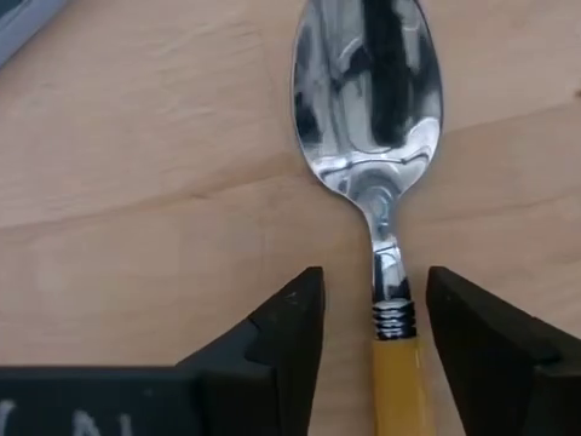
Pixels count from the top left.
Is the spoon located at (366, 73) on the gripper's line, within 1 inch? Nope
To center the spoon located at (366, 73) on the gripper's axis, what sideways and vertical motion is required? 0.2 centimeters left, 5.7 centimeters up
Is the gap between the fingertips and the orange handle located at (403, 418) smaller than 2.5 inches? Yep
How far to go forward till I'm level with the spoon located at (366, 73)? 1.4 centimeters
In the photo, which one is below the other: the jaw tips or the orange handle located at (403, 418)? The orange handle located at (403, 418)
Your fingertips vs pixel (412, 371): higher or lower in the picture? Higher
